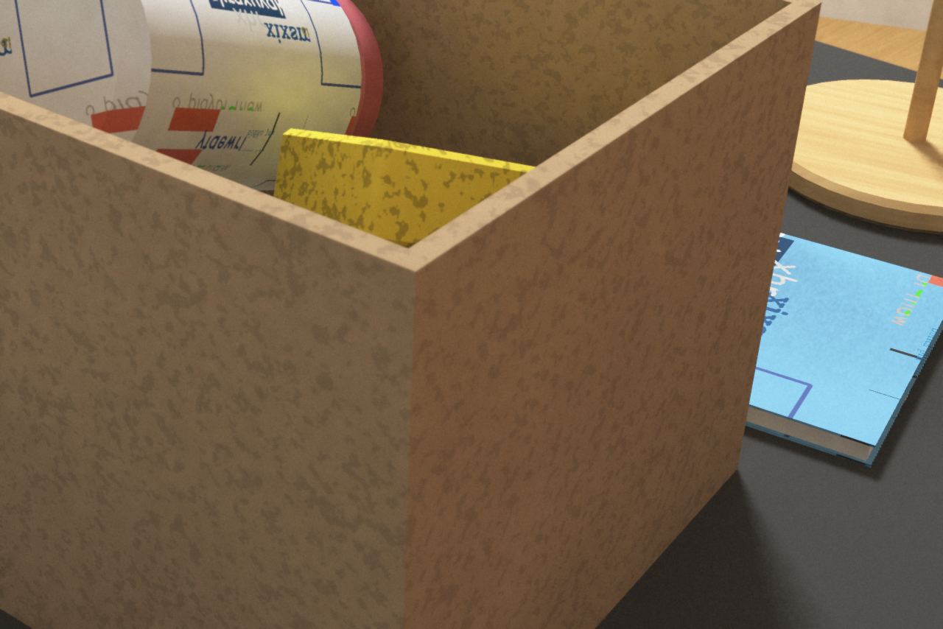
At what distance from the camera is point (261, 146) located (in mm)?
444

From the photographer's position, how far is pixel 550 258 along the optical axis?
1.101 feet

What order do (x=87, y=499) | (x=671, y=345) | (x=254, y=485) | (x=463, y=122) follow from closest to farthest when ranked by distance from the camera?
(x=254, y=485), (x=87, y=499), (x=671, y=345), (x=463, y=122)

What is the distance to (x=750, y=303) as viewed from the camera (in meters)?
0.469

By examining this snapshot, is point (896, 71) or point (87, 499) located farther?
point (896, 71)

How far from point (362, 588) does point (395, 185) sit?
11.0 cm

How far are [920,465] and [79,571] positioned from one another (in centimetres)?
29.3

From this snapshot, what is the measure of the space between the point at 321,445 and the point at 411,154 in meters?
0.100

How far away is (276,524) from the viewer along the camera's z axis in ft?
1.137

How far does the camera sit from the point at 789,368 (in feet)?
1.832

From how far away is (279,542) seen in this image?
1.145 feet

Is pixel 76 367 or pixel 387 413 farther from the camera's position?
pixel 76 367

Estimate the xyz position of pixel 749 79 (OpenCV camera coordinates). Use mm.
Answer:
(75, -64, 403)

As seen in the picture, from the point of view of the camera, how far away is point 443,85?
515 mm

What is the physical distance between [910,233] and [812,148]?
0.068 m

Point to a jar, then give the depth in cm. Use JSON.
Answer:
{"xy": [197, 74], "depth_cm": 40.4}

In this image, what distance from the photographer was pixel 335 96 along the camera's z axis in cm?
46.5

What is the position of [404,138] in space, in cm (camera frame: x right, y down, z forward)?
(-2.4, -6.3, 53.5)
